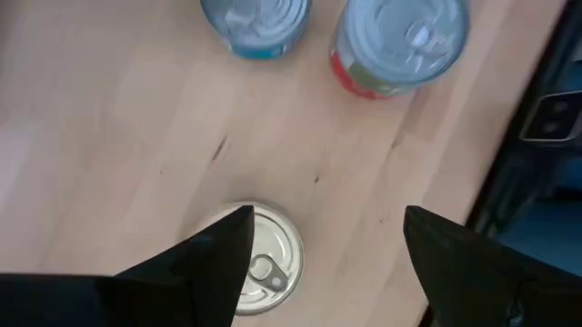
1. Determine whether the gripper fingers lie to the left or right of the tin located at (275, 268) in image coordinates.
[A] left
[B] right
B
2. Hey, the place where the silver-lidded can located at (259, 25) is: how would the tin located at (275, 268) have to move to get there, in the camera's left/right, up/down and forward/back?
[A] left by 1.3 centimeters; up by 18.3 centimeters; forward by 0.5 centimeters
[B] left by 1.3 centimeters; down by 18.3 centimeters; forward by 0.5 centimeters
A
